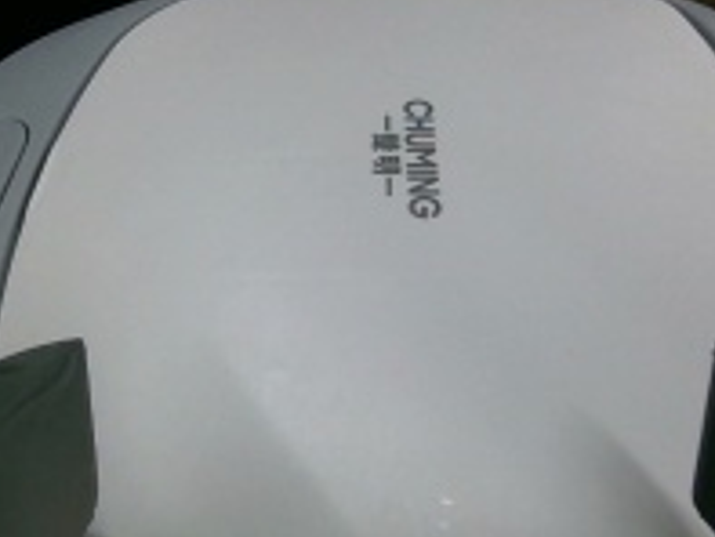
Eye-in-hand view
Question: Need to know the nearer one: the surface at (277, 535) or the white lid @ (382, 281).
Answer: I'd say the surface at (277, 535).

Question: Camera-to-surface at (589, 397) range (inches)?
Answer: I'd estimate 5 inches.

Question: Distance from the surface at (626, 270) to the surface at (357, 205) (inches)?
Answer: About 2 inches apart.

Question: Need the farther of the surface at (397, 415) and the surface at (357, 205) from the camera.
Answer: The surface at (357, 205) is further away.

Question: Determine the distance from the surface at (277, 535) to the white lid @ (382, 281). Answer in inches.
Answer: roughly 2 inches

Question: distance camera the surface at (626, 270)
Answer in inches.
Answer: 6 inches, roughly.

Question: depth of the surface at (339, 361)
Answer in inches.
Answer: Estimated at 5 inches.

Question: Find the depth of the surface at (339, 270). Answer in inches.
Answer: Approximately 5 inches.

